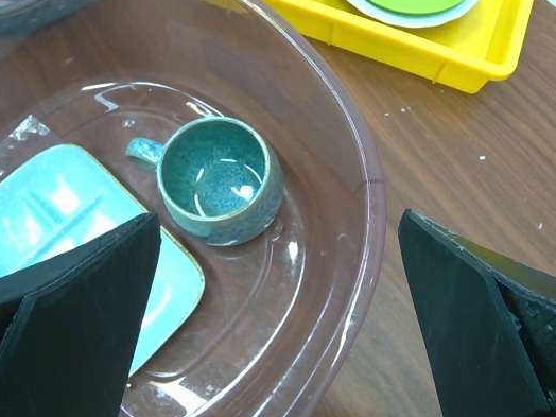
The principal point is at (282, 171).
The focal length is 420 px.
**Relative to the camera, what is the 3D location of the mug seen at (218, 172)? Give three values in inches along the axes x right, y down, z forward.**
[-2.4, 0.1, 15.7]

